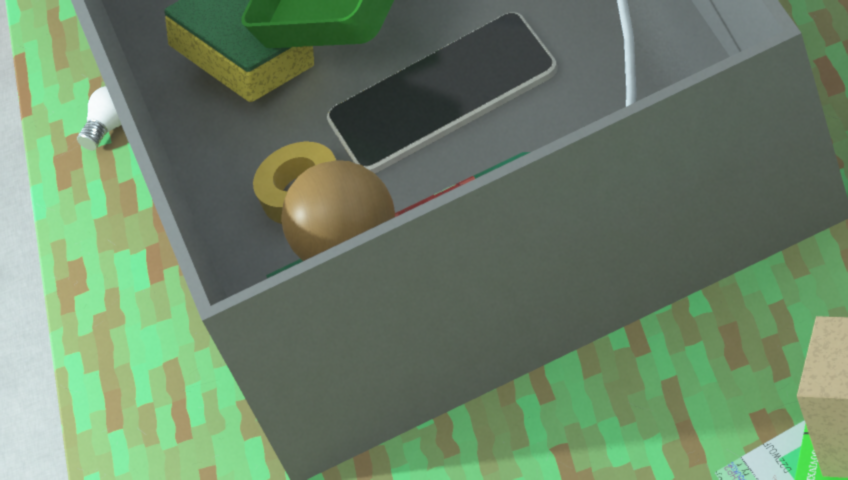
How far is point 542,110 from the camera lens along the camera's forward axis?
6.438 feet

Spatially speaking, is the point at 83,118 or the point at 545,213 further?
the point at 83,118

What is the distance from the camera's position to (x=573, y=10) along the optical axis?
6.627 feet

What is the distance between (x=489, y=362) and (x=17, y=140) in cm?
143.8

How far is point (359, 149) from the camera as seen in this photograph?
6.492 ft

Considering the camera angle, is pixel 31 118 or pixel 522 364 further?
pixel 31 118

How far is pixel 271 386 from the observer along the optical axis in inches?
68.65

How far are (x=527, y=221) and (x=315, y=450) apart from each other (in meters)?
0.21

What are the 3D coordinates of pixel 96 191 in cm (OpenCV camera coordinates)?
(-23.8, -3.5, 204.8)

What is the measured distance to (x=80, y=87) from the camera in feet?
6.99

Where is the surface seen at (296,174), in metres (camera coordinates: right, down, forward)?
(-0.090, -0.046, 1.988)

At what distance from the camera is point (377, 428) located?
1.80 m

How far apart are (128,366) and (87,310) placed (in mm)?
69

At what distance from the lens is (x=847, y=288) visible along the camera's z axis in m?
1.78

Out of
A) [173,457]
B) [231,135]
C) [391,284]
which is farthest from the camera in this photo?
[231,135]

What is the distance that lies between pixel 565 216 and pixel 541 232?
0.058 feet

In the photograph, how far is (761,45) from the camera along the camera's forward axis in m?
1.70
